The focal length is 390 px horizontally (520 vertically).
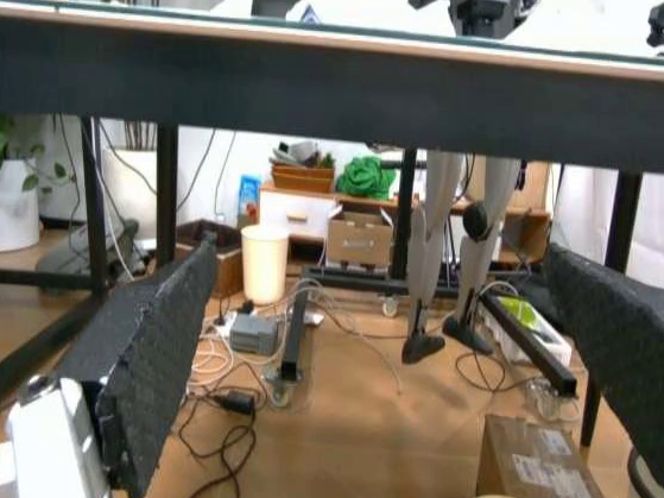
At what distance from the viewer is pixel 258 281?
1.989m

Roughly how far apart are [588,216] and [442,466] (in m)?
1.424

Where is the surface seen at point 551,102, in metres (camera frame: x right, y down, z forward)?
(0.129, -0.064, 0.221)

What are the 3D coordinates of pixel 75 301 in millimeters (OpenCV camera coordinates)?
(-1222, 187, 1845)

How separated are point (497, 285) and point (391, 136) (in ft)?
6.830

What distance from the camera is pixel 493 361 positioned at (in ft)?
5.683

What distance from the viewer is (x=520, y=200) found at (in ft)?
7.843

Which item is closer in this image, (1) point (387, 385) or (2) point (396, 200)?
(1) point (387, 385)

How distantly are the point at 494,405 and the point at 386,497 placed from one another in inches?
24.63

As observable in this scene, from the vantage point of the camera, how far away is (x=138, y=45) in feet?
0.744

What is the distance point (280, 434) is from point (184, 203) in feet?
6.153

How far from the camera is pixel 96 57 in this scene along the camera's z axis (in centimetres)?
23.1

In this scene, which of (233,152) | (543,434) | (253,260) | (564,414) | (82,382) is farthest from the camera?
(233,152)

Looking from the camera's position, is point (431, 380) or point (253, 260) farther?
point (253, 260)

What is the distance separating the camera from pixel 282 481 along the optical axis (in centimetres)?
106.8

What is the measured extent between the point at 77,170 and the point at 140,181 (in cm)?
69.7

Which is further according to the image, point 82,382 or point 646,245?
point 646,245

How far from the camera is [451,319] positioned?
146.2 cm

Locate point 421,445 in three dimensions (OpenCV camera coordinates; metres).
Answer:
(0.293, 0.480, 1.246)

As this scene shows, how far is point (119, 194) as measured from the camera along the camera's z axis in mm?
2262

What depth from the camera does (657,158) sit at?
0.230 meters

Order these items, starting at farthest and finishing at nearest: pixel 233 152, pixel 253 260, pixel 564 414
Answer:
pixel 233 152 > pixel 253 260 > pixel 564 414

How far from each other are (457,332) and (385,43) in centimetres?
133.1
